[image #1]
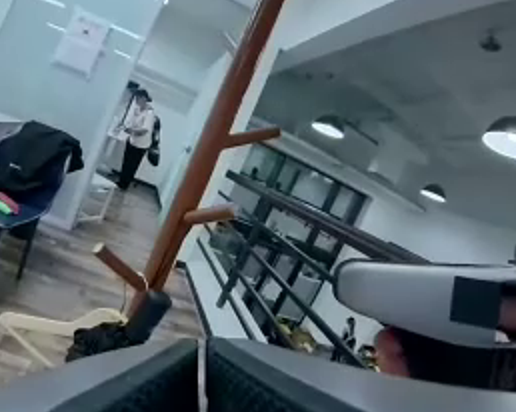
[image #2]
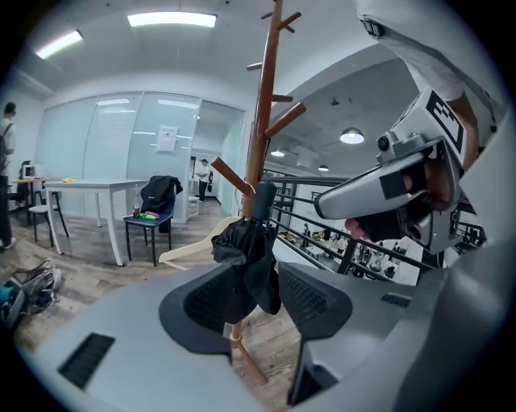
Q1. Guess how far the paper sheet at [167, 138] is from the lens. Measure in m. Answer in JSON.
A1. {"value_m": 1.67}

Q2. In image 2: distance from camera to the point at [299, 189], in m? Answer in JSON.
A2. {"value_m": 7.38}

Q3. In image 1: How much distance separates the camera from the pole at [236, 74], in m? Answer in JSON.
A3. {"value_m": 0.36}

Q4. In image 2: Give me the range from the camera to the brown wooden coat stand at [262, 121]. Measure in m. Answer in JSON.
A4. {"value_m": 0.22}

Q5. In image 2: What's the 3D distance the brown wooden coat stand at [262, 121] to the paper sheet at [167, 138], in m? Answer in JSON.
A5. {"value_m": 2.37}

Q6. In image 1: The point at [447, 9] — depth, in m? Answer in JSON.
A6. {"value_m": 1.24}

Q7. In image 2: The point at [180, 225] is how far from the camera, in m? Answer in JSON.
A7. {"value_m": 1.94}

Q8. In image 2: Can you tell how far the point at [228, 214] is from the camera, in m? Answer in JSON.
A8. {"value_m": 2.77}

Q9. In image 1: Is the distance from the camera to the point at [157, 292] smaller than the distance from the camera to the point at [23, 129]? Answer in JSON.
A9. {"value": true}

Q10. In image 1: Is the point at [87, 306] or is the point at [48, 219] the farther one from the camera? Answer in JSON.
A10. {"value": "point at [48, 219]"}

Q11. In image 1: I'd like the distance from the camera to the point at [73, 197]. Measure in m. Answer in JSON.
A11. {"value_m": 2.17}

